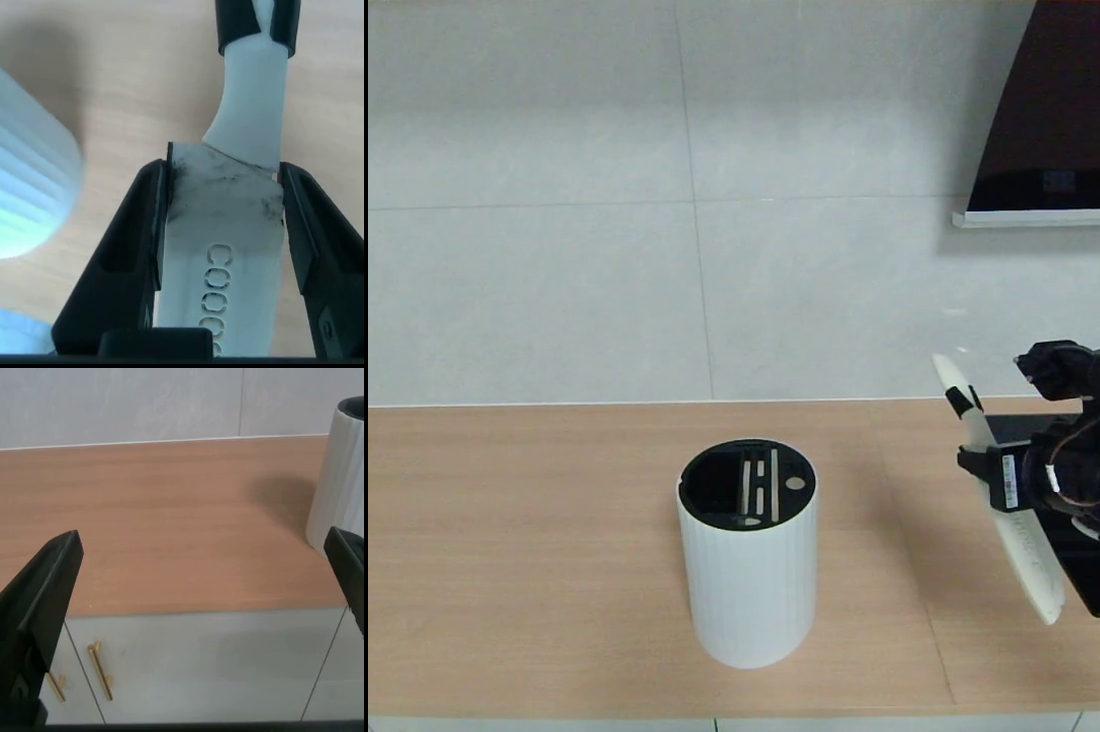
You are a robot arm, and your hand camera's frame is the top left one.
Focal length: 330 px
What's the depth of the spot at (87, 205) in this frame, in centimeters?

Approximately 37.7 centimeters.

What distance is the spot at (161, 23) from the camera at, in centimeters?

Depth: 47.2 centimeters.

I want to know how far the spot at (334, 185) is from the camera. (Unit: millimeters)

It's about 356 millimeters away.

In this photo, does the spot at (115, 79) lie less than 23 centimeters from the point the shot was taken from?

No.

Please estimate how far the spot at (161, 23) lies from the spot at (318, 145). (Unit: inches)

~11.1 inches

